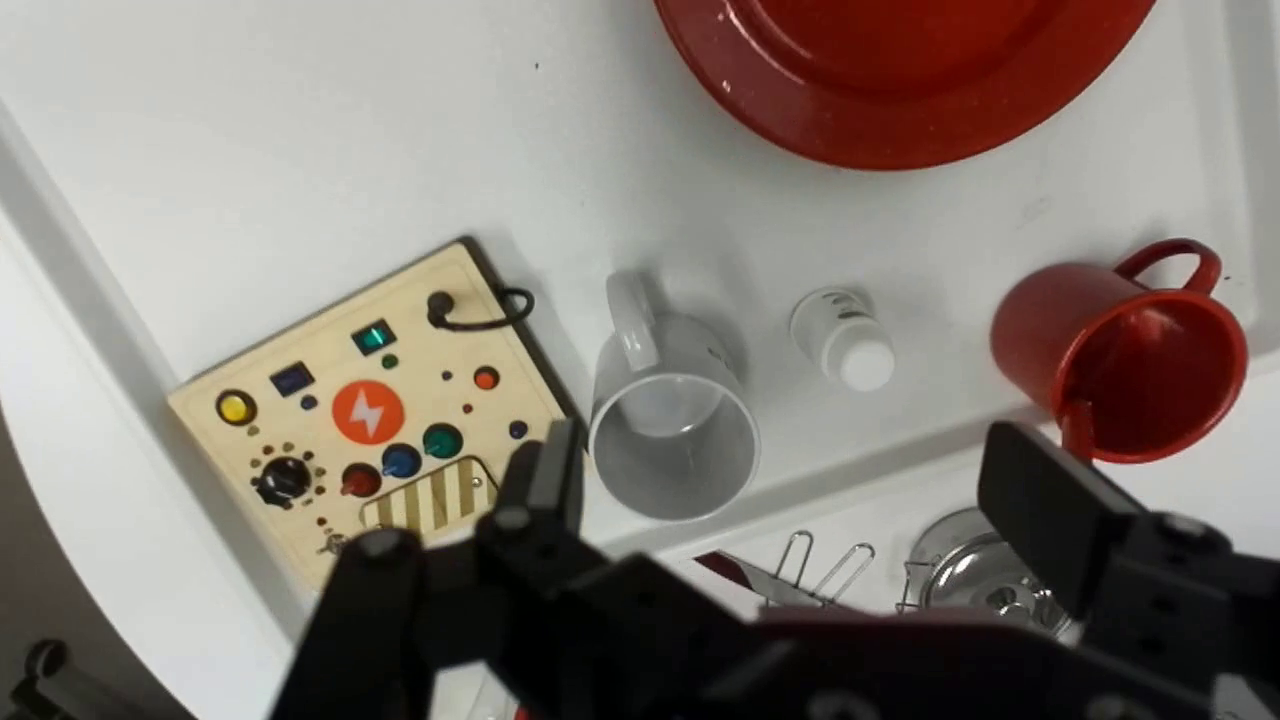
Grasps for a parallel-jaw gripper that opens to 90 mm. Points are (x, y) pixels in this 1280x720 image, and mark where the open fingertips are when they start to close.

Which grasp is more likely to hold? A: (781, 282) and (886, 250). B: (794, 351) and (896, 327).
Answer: B

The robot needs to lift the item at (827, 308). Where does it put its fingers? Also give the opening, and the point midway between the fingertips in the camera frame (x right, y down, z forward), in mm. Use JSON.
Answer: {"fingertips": [[799, 375], [889, 302]], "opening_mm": 59, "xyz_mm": [106, -12, 385]}

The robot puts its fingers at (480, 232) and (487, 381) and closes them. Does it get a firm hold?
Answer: No

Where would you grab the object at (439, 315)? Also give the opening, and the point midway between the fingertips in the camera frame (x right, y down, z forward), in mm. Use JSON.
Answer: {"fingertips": [[402, 310], [564, 319]], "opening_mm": 86, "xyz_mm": [-85, -26, 391]}

